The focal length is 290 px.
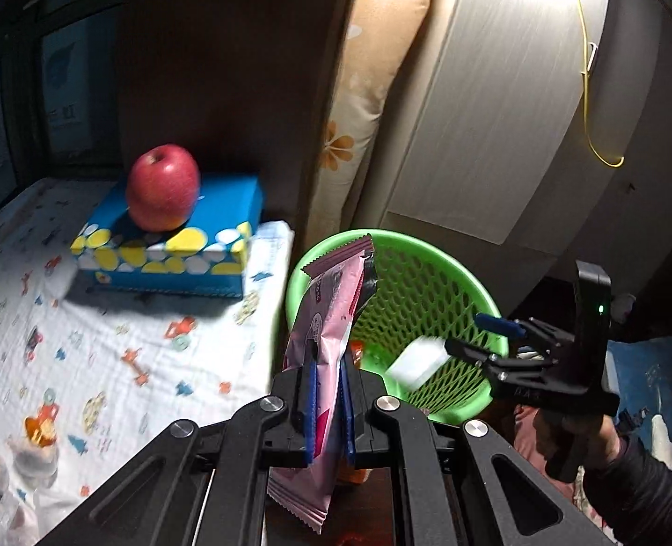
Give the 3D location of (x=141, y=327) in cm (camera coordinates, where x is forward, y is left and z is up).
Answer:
(27.5, 22.5, -6.3)

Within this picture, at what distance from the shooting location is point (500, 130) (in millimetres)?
500

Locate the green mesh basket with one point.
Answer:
(423, 295)

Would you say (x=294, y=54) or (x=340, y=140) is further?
(x=340, y=140)

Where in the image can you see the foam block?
(419,368)

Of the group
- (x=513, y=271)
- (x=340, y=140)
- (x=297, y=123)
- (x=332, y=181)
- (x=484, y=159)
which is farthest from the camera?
(x=513, y=271)

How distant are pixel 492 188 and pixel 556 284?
1.574 metres

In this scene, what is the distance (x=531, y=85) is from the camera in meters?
0.409

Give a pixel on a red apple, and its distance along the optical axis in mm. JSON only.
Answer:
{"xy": [164, 188], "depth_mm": 227}

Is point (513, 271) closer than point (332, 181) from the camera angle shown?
No

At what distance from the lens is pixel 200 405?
0.234 metres

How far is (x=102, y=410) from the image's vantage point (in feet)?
0.649

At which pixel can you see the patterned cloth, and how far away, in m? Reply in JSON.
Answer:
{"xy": [91, 356], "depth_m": 0.230}

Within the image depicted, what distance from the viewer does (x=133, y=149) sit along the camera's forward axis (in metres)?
0.324

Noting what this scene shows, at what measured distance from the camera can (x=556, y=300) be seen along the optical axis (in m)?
1.494

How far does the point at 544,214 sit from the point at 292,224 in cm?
74.2

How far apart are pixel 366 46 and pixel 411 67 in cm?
13.7

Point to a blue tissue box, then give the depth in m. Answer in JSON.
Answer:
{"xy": [171, 258], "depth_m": 0.259}

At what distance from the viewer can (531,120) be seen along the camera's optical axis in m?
0.467

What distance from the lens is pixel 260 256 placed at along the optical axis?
1.249 feet

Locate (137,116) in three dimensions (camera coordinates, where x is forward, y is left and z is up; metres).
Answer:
(0.289, 0.275, 0.223)

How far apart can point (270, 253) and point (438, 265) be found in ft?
0.779

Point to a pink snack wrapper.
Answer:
[332, 319]
